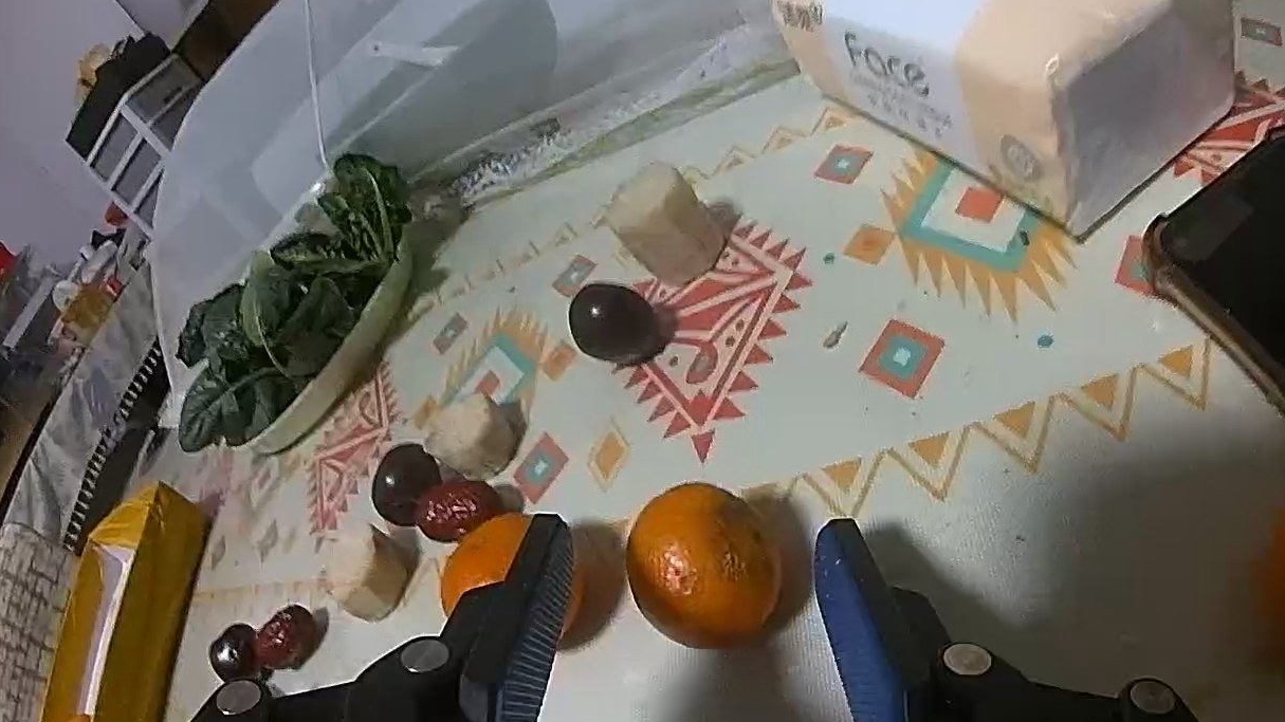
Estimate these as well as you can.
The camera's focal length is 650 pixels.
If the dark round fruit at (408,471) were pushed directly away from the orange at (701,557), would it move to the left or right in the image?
left
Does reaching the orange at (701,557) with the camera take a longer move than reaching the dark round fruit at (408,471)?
no
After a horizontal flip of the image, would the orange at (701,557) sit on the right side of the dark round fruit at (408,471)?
no
